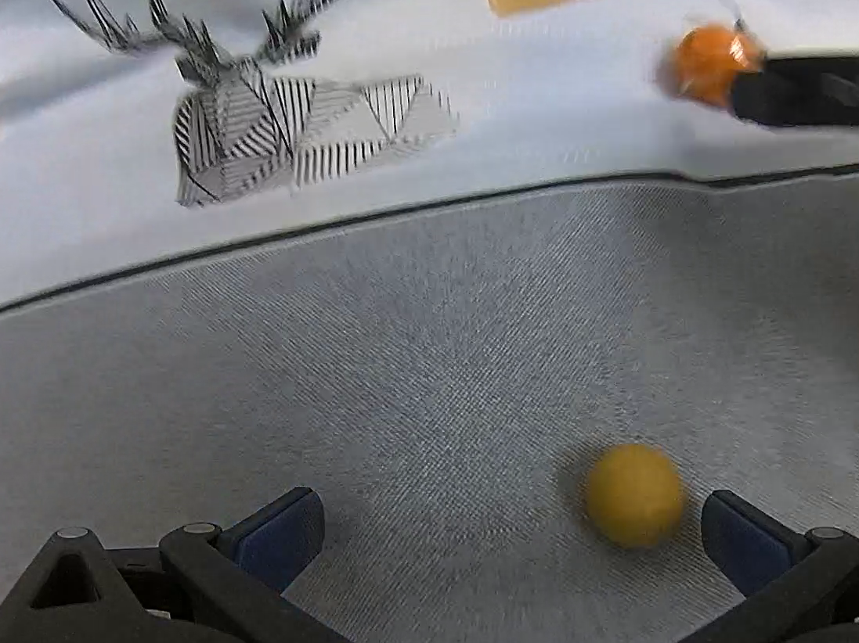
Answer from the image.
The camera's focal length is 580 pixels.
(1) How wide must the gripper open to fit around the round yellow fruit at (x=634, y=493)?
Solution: ~2.6 cm
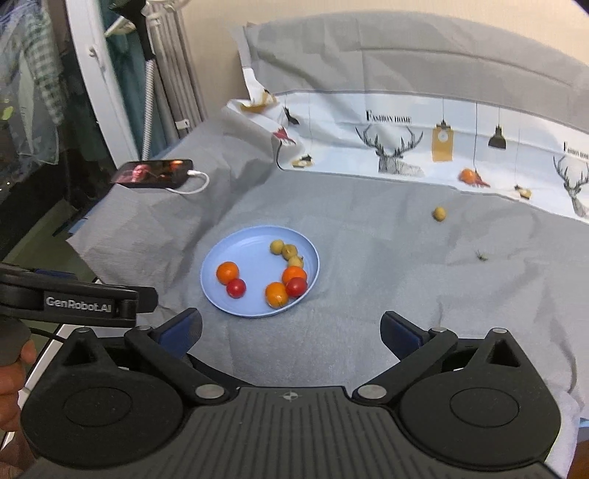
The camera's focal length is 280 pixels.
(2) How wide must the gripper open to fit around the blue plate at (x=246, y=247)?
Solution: ~19.7 cm
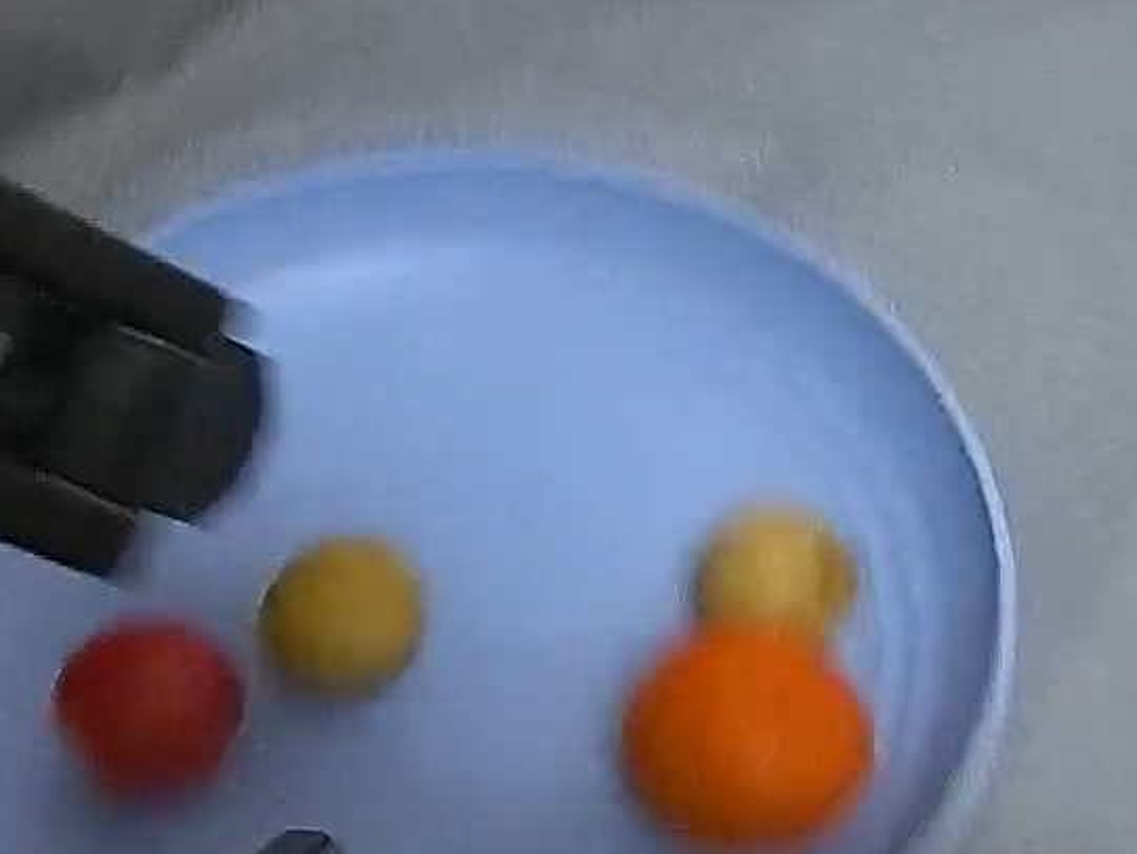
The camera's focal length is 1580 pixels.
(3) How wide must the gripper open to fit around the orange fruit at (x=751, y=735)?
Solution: ~3.8 cm
